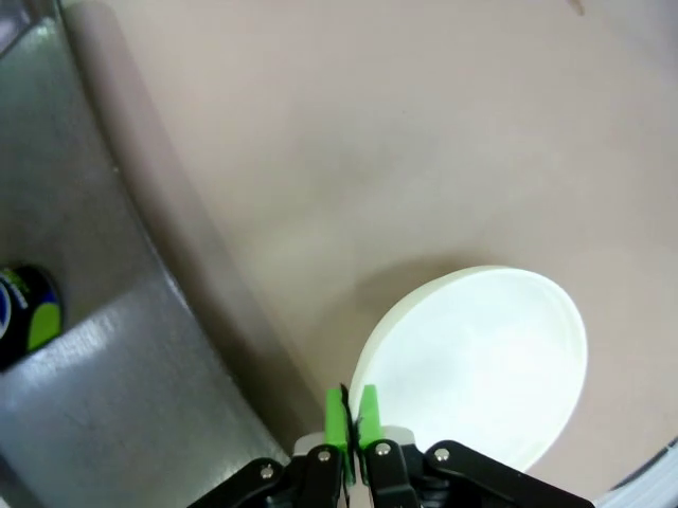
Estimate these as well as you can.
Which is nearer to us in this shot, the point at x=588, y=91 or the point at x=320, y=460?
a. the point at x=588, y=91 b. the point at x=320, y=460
b. the point at x=320, y=460
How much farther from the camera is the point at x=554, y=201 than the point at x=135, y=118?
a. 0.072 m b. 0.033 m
b. 0.033 m
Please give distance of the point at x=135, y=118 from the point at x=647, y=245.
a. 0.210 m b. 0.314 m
b. 0.314 m
